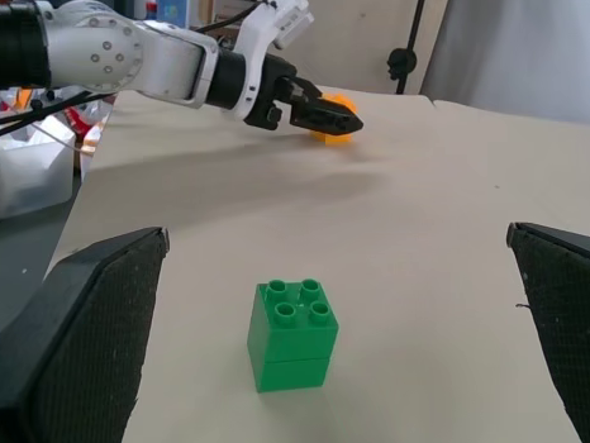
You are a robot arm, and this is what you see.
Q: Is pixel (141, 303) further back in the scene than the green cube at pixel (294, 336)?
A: no
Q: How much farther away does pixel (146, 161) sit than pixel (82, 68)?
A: 5.2 centimeters
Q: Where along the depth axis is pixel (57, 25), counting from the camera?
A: 33.0 centimeters
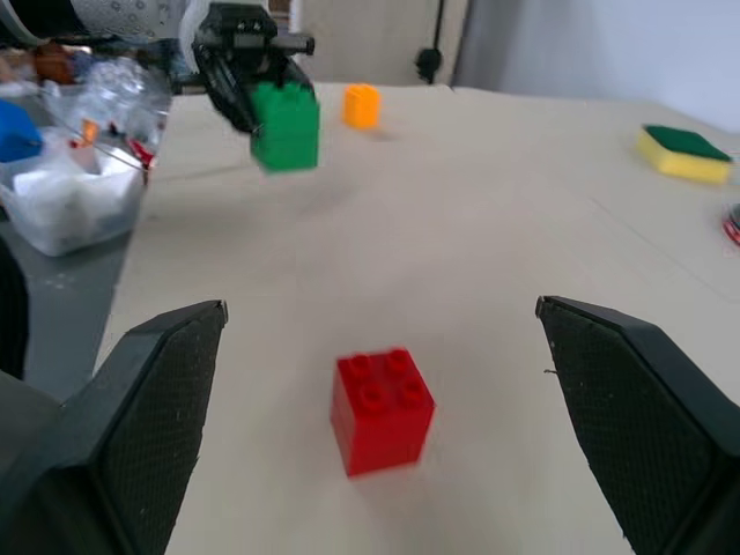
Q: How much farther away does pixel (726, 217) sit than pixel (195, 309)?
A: 33.4 centimeters
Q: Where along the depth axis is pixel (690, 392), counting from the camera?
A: 6.2 centimeters
